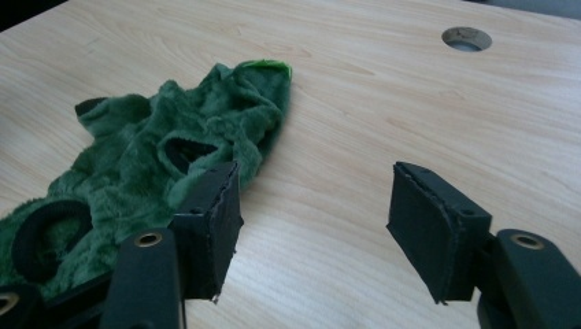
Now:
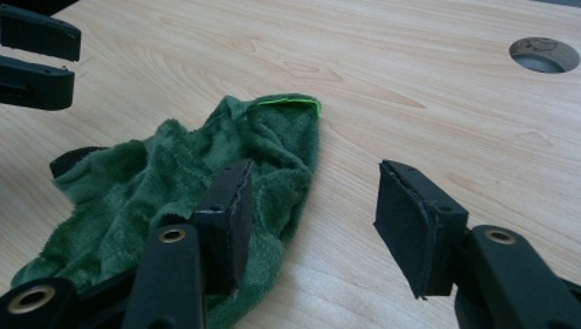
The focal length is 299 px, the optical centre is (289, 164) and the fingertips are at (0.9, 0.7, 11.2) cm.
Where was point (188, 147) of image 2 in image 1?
[186, 98]
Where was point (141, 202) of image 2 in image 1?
[150, 132]
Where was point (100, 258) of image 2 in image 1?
[118, 170]
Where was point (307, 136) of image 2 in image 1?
[280, 90]
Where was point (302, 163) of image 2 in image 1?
[275, 106]
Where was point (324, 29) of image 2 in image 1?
[298, 19]
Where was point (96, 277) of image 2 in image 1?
[116, 181]
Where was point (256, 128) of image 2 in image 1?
[241, 82]
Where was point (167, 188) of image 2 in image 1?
[170, 125]
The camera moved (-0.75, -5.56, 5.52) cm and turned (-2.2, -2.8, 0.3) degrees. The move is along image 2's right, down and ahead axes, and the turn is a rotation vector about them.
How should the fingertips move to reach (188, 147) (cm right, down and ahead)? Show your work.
Match in image 1: (186, 98)
Lens distortion: small
With the camera's turn undone = (186, 98) rotated by (2.2, 2.8, -0.3) degrees = (201, 87)
Disparity in y = 87 - 147 = -60 px
Pixels from centre = 87 - 164 = -77 px
Depth = (focal length · move down - pixels from centre · move ahead) / disparity = (299 · (-5.56) - (-77) · 5.52) / (-60) = (-1662.44 - (-425.04)) / (-60) = -1237.4 / (-60) = 20.6 cm
Right of the camera = (x - centre x) · depth / focal length = (188 - 289) · 20.6 / 299 = -7.0 cm
Down from the camera = (y - centre y) · depth / focal length = (147 - 164) · 20.6 / 299 = -1.2 cm
From the fingertips = (right, down, depth) - fingertips = (-7.0, -1.2, 20.6) - (0.9, 0.7, 11.2) = (-7.9, -1.9, 9.4) cm
Would the fingertips close on that exact spot? no
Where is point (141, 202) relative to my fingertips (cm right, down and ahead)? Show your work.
Match in image 1: (150, 132)
Lens distortion: small
With the camera's turn undone = (150, 132) rotated by (2.2, 2.8, -0.3) degrees = (167, 122)
Disparity in y = 122 - 202 = -80 px
Pixels from centre = 122 - 164 = -42 px
Depth = (focal length · move down - pixels from centre · move ahead) / disparity = (299 · (-5.56) - (-42) · 5.52) / (-80) = (-1662.44 - (-231.84)) / (-80) = -1430.6 / (-80) = 17.9 cm
Right of the camera = (x - centre x) · depth / focal length = (141 - 289) · 17.9 / 299 = -8.9 cm
Down from the camera = (y - centre y) · depth / focal length = (202 - 164) · 17.9 / 299 = 2.3 cm
From the fingertips = (right, down, depth) - fingertips = (-8.9, 2.3, 17.9) - (0.9, 0.7, 11.2) = (-9.8, 1.6, 6.7) cm
Would the fingertips close on that exact spot? no
